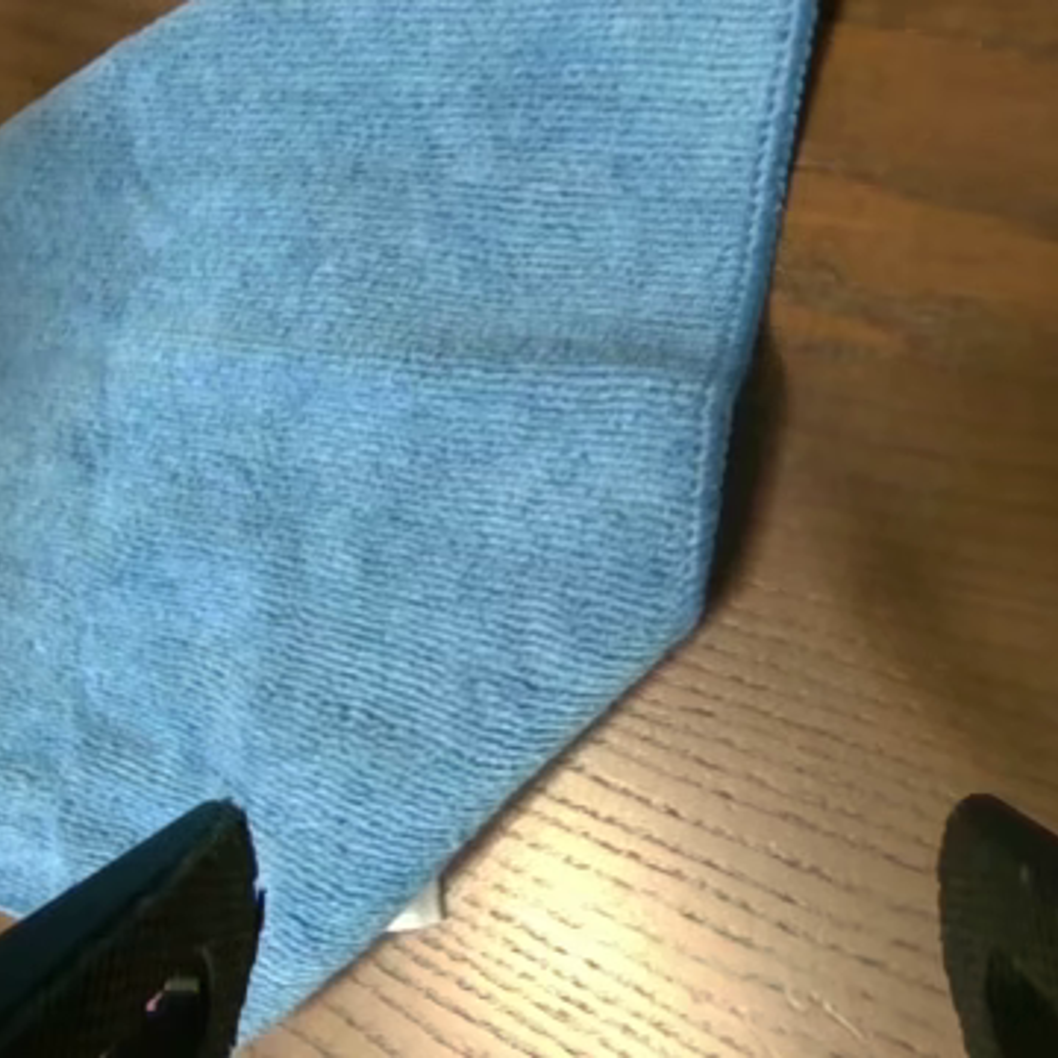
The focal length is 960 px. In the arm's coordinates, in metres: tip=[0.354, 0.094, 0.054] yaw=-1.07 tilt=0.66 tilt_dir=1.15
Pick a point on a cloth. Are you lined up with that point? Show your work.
Cloth: at (304, 442)
Where the gripper would land if lowered straight down: (759, 768)
Offset right in the picture: about -0.091 m
Offset up in the picture: about 0.059 m
Picture right, in the arm's axes = (cos(yaw), sin(yaw)) = (cos(-1.07), sin(-1.07)) = (0.480, -0.877)
Picture up, in the arm's axes = (-sin(yaw), cos(yaw)) = (0.877, 0.480)
Move = offset right * picture right + offset up * picture up = -0.091 * (0.480, -0.877) + 0.059 * (0.877, 0.480) = (0.008, 0.108) m
New position = tip + move = (0.354, 0.094) + (0.008, 0.108) = (0.362, 0.202) m
Distance to move = sqrt(0.008^2 + 0.108^2) = 0.108 m
Lined up (within 0.02 m)? 0.108 >= 0.02, so no
